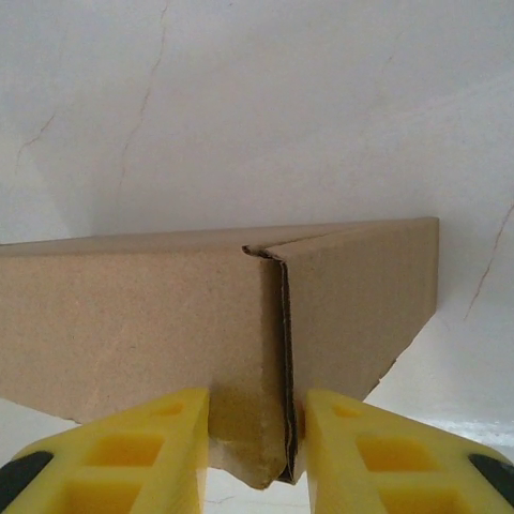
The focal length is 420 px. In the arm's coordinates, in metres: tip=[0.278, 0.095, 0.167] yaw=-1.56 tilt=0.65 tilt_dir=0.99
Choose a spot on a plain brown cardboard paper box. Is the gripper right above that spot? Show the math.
Plain brown cardboard paper box: pixel (75, 329)
Going straight down, the gripper lands at: (258, 407)
Gap right in the image ~ -0.068 m
Gap up in the image ~ 0.007 m
Image right, in the arm's axes = (cos(yaw), sin(yaw)) = (cos(-1.56), sin(-1.56)) = (0.011, -1.000)
Image up, in the arm's axes = (-sin(yaw), cos(yaw)) = (1.000, 0.011)
Move = gap right * image right + gap up * image up = -0.068 * (0.011, -1.000) + 0.007 * (1.000, 0.011) = (0.006, 0.068) m
Target = tip + move = (0.278, 0.095) + (0.006, 0.068) = (0.284, 0.163) m
Distance to move = sqrt(0.006**2 + 0.068**2) = 0.068 m
Lined up (within 0.02 m)? 0.068 >= 0.02, so no
